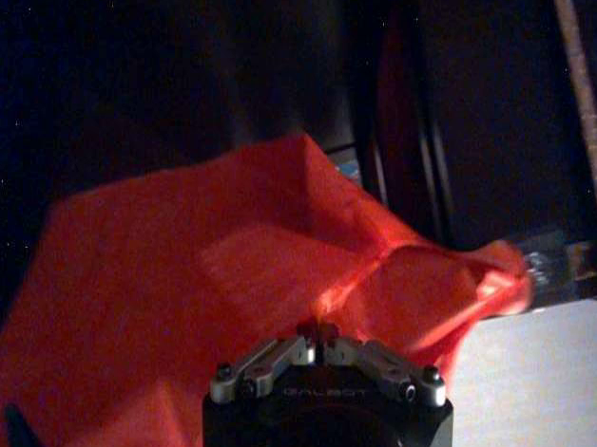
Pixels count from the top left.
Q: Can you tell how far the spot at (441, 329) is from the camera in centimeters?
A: approx. 26 centimetres
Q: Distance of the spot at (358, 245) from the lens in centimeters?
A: approx. 28 centimetres
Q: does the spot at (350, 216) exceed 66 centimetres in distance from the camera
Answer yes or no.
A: no
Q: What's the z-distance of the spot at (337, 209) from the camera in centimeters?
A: approx. 29 centimetres
